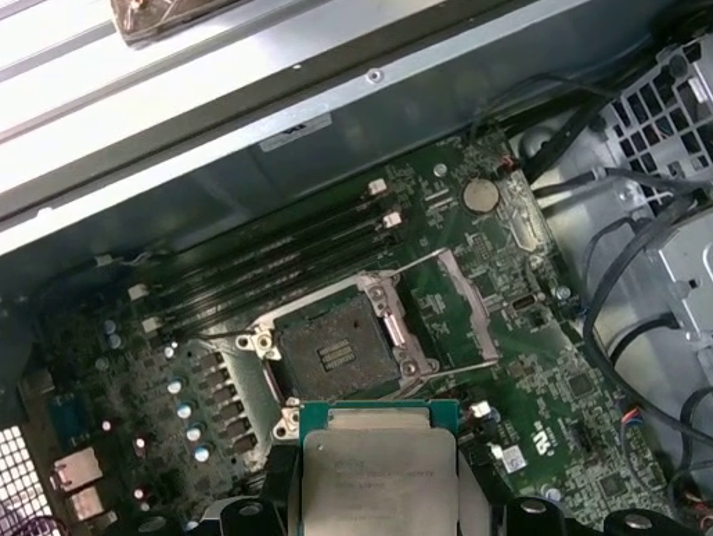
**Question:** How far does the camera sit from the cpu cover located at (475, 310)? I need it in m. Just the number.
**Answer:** 0.320

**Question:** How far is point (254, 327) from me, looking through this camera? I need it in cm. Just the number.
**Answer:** 31.8

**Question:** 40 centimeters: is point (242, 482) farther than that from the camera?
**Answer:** No

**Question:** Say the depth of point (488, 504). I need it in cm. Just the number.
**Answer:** 12.4

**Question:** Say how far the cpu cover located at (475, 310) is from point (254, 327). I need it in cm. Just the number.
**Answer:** 12.8

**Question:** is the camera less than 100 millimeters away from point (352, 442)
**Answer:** No

